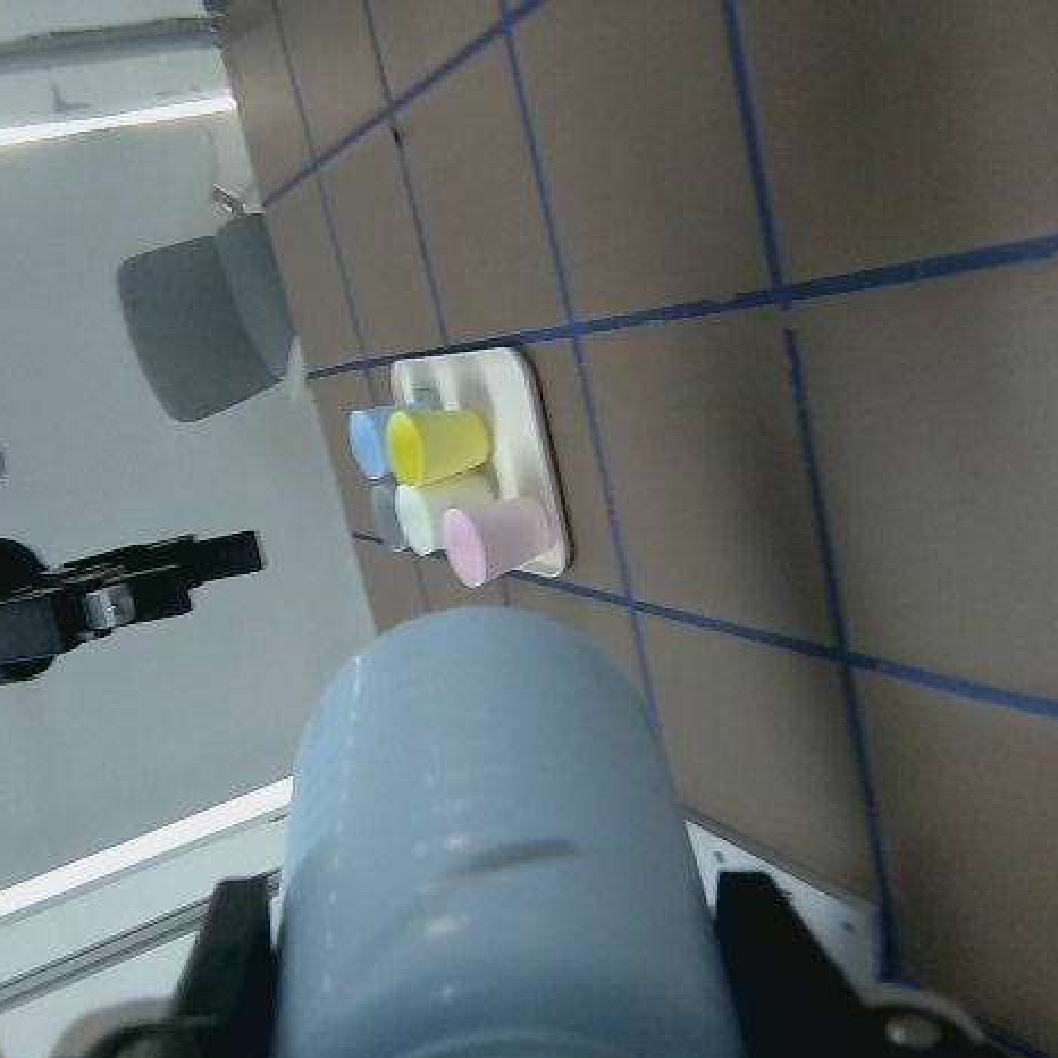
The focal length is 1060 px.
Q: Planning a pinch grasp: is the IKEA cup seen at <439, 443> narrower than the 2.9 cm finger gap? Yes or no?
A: no
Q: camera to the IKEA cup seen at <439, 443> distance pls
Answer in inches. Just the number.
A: 40.6
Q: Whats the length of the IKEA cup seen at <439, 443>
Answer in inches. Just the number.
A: 4.1
